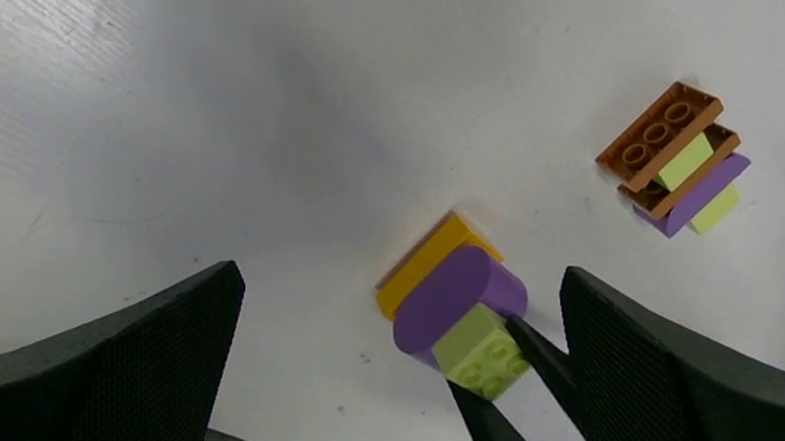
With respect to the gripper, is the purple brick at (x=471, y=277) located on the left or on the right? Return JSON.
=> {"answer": "right"}
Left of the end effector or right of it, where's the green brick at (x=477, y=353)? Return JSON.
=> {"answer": "right"}
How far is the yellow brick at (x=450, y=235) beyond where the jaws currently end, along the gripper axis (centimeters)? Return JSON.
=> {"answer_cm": 9.7}
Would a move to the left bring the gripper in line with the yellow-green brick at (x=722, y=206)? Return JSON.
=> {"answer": false}
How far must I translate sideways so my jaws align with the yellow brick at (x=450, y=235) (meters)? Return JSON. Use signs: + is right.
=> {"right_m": 0.020}
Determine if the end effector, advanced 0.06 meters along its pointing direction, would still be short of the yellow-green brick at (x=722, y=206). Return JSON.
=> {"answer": true}
